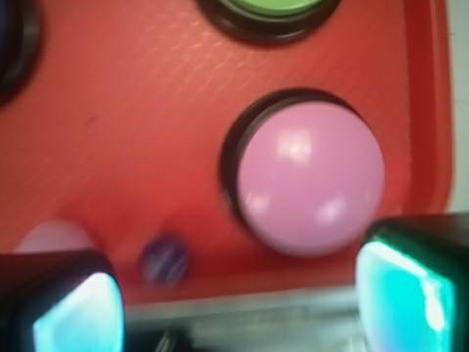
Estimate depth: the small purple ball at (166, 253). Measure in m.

It's about 0.164 meters away.

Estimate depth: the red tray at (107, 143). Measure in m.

It's about 0.172 meters away.

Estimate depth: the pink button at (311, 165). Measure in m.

It's about 0.144 meters away.

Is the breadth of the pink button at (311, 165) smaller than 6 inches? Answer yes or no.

Yes.

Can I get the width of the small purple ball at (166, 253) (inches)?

Somewhere near 1.0 inches.

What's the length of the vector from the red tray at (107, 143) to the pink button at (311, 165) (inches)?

Roughly 4.2 inches.

